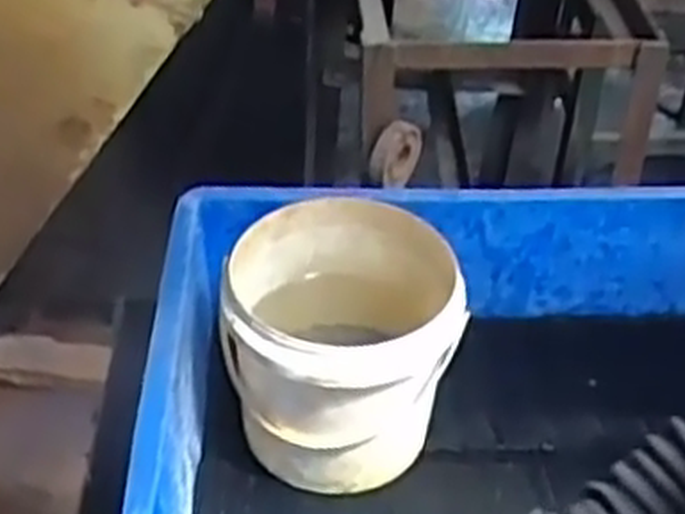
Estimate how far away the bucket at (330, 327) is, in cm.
77.2
